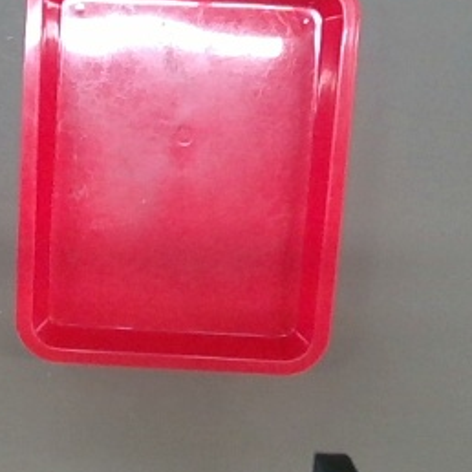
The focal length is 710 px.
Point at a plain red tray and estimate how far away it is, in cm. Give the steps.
Pixel: (187, 86)
Edges: (23, 156), (345, 173)
Span in the image = sqrt((345 - 23)**2 + (173 - 156)**2) = 322 px
Actual span ~ 26.1 cm
Depth = focal length * actual span / span in the image = 710 * 26.1 / 322 = 57.5 cm
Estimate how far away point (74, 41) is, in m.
0.590
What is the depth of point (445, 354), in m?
0.629
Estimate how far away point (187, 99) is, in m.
0.597
